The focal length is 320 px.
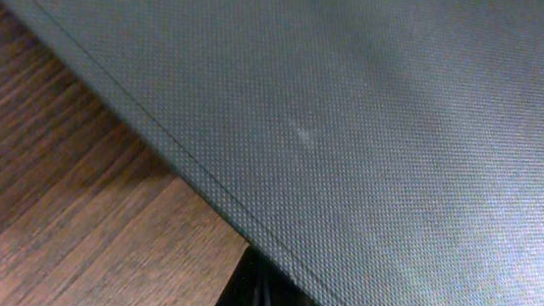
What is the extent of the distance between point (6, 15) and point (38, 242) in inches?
2.54

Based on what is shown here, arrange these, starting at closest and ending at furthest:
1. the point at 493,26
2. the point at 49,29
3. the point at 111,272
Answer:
the point at 49,29
the point at 111,272
the point at 493,26

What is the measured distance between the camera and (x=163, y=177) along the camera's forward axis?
0.354 feet

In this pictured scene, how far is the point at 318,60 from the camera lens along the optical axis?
0.102 metres

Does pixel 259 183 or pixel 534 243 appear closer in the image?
pixel 259 183

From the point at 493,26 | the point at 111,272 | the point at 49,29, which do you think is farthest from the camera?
the point at 493,26

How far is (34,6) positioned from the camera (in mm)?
79

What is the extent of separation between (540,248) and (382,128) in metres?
0.065

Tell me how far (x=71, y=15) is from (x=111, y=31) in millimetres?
11

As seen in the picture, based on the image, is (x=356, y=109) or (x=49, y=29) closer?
(x=49, y=29)

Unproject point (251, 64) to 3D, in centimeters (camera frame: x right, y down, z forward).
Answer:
(-0.6, -2.6, 9.4)

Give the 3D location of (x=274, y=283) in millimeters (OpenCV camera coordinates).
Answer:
(1, 28, 69)

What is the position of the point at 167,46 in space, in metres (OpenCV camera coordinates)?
(-0.029, -0.030, 0.087)

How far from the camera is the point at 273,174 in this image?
0.277ft

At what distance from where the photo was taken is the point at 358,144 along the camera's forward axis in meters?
0.099

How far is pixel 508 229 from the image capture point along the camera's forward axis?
0.345ft

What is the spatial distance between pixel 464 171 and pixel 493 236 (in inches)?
0.87

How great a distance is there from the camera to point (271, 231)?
0.078 metres

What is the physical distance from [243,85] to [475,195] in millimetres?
84

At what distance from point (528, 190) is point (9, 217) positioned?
16.4 centimetres

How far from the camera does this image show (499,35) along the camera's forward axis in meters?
0.126

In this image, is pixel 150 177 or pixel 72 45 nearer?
pixel 72 45

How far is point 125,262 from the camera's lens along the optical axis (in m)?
0.104
